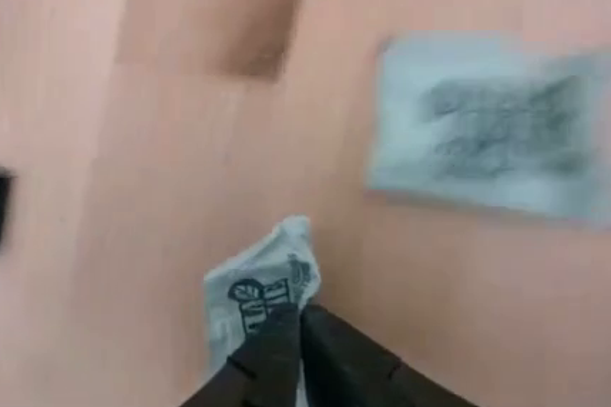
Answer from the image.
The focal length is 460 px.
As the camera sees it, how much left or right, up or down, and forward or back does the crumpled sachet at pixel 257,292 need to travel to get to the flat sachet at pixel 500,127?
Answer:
Right by 5 cm / up by 4 cm / back by 2 cm
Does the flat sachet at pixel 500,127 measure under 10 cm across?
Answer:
Yes
